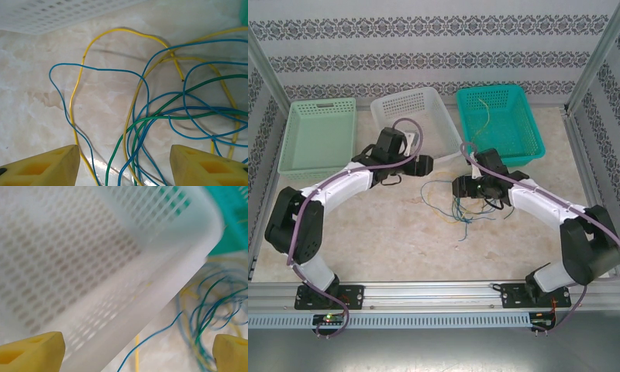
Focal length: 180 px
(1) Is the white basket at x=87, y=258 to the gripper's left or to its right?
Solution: Pretty sure it's left.
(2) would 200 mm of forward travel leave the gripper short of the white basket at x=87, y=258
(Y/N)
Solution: N
